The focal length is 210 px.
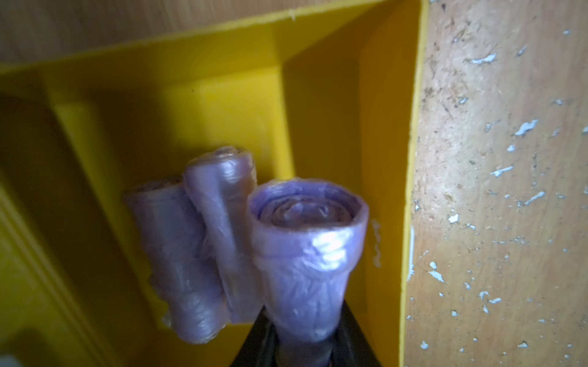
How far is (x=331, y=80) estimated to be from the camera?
0.373 ft

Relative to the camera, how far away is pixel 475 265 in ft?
0.49

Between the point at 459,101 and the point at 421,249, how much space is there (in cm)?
9.4

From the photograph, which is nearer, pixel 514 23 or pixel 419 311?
pixel 514 23

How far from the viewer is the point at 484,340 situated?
0.17 metres

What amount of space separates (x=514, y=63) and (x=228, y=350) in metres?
0.18

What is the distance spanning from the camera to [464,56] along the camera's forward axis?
10.9cm

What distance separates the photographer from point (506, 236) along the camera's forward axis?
141mm

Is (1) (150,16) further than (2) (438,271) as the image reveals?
No

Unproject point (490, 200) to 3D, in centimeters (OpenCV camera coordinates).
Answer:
(12.2, 0.9, 13.4)

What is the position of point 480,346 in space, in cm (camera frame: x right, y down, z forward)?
(15.5, 13.0, 17.8)

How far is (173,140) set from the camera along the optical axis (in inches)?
5.03

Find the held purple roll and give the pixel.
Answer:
(307, 254)

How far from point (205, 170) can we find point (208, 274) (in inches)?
2.58

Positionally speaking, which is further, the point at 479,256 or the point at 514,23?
the point at 479,256

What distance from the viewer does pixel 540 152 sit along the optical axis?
0.12m

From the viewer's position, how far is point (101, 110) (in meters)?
0.12

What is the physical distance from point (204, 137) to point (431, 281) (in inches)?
7.42
